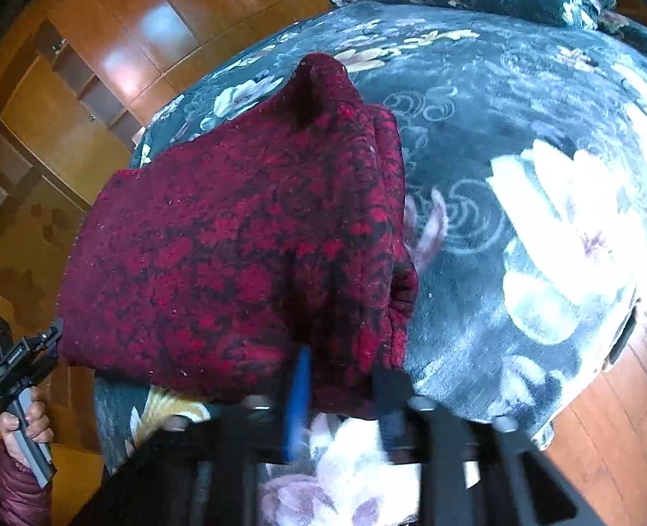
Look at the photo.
**Question:** What distance separates the dark floral bedspread at pixel (539, 207) from the camera (centimetres)?
**Answer:** Seen from the camera, the dark floral bedspread at pixel (539, 207) lies at a depth of 14.2 cm.

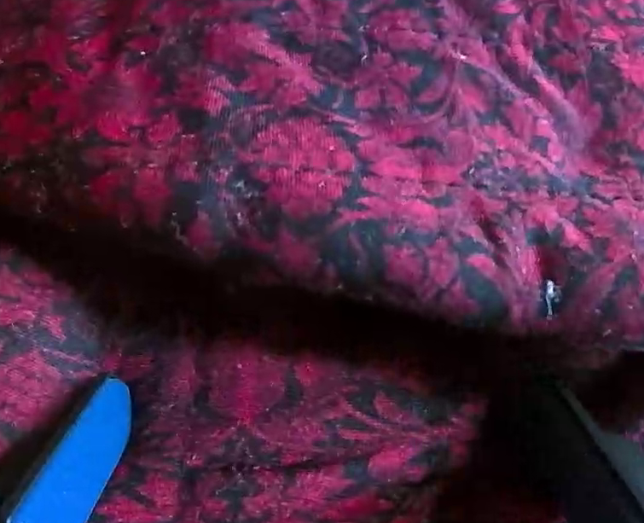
**Question:** What distance separates the surface at (452, 398) from the camera (centimetres)?
**Answer:** Seen from the camera, the surface at (452, 398) lies at a depth of 9.7 cm.

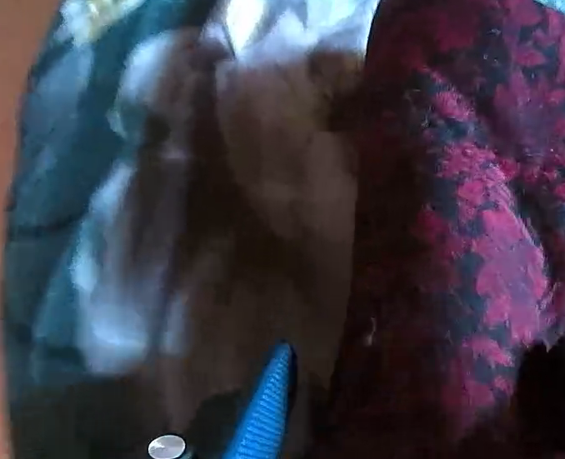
**Question:** What distance separates the surface at (329, 257) from the camera (centimetres)?
**Answer:** Seen from the camera, the surface at (329, 257) lies at a depth of 16.3 cm.

